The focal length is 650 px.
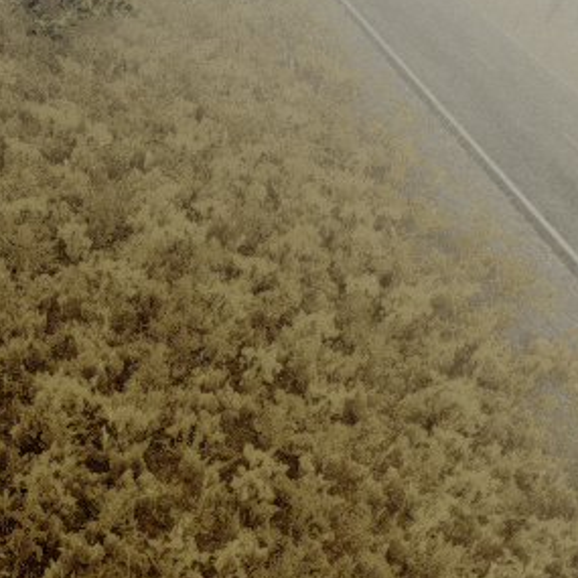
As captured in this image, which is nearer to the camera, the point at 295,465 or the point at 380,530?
the point at 380,530

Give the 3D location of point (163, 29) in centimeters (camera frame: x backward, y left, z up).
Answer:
(-1408, 254, 522)

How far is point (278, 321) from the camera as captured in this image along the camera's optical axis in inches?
331

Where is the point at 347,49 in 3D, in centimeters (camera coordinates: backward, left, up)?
(-1662, -148, 574)

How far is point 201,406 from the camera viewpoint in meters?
6.61

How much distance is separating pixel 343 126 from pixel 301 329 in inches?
227

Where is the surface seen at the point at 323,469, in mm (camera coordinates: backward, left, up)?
(-6431, -358, -1857)

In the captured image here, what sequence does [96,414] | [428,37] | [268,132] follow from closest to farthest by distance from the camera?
1. [96,414]
2. [268,132]
3. [428,37]

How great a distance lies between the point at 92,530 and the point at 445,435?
3.84 metres

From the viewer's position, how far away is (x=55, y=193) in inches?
343

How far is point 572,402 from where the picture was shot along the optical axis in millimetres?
8565

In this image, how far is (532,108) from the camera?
17.8 metres

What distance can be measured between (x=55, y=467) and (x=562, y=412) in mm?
6422

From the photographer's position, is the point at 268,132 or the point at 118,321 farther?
the point at 268,132

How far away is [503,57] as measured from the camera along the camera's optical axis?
2107 cm

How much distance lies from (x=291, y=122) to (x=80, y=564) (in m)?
8.95

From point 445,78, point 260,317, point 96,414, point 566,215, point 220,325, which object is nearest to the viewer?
point 96,414

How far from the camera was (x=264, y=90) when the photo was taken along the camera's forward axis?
1344 cm

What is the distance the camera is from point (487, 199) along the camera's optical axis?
13.0m

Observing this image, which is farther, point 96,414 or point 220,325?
point 220,325

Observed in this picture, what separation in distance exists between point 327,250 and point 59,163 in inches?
159

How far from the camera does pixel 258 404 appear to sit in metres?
6.53

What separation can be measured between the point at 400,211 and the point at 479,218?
217 cm
